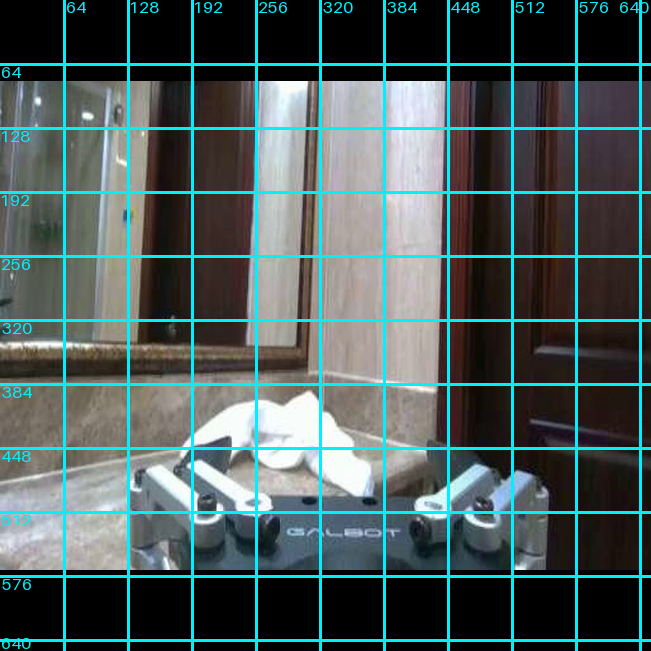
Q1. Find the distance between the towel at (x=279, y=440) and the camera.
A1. 0.909 m

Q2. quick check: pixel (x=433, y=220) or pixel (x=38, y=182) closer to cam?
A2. pixel (x=433, y=220)

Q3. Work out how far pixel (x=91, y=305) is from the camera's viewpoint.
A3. 2.195 m

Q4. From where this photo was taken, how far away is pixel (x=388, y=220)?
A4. 1.200 m

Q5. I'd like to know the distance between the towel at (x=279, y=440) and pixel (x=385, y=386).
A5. 0.371 m

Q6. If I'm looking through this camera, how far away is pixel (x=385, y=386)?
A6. 1.159 m

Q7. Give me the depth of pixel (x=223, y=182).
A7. 1.766 m

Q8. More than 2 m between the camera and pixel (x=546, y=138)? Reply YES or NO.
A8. NO

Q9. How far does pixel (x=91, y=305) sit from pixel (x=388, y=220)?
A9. 1.767 m

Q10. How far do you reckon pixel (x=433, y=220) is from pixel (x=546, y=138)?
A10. 0.307 m

